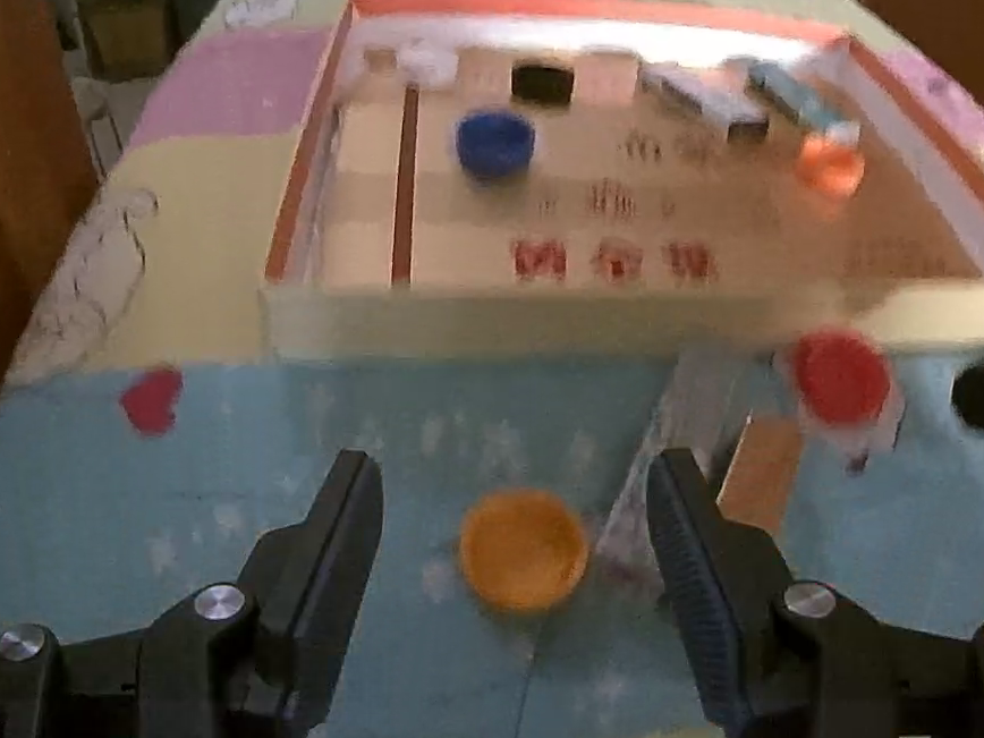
[request] What's the minimum gripper opening that fits around the yellow-orange cap?
[reply] 1.3 in
[request] What depth would a depth sensor at the camera report for the yellow-orange cap?
[reply] 6.2 in
